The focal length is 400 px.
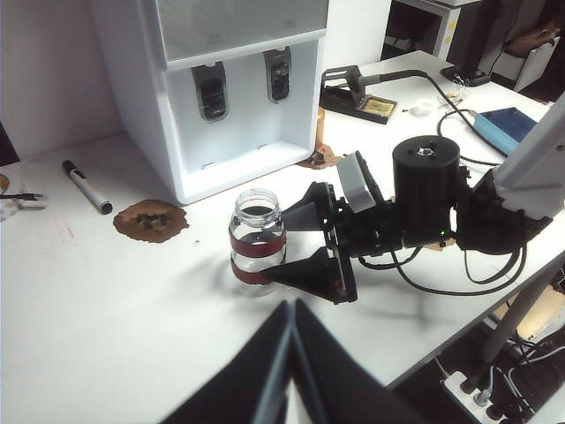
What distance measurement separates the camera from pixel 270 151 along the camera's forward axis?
66.9cm

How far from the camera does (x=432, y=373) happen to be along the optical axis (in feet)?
3.858

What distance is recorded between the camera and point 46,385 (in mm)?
410

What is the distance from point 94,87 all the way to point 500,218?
0.650 meters

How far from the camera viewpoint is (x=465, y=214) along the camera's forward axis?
0.375 m

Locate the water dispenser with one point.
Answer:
[226,79]

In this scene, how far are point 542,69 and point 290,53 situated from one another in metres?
2.455

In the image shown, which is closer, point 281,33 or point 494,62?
point 281,33

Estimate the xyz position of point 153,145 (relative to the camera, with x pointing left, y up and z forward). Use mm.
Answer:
(201, 100, 589)

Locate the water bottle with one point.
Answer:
(258,238)

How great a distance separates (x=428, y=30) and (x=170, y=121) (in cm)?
218.4

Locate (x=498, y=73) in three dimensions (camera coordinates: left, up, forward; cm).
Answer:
(-124.8, 84.0, 241.6)

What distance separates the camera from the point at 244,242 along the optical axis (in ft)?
1.352

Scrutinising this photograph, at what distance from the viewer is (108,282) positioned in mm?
501

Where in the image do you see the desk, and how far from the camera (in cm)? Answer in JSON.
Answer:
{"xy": [106, 299], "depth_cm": 48.3}

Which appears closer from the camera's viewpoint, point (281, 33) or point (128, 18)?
point (128, 18)

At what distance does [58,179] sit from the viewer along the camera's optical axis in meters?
0.647

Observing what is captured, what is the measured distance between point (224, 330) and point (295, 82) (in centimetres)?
37.0

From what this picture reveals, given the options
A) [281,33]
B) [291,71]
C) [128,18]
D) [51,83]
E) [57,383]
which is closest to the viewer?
[57,383]

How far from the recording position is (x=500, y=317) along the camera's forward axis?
1.136 meters
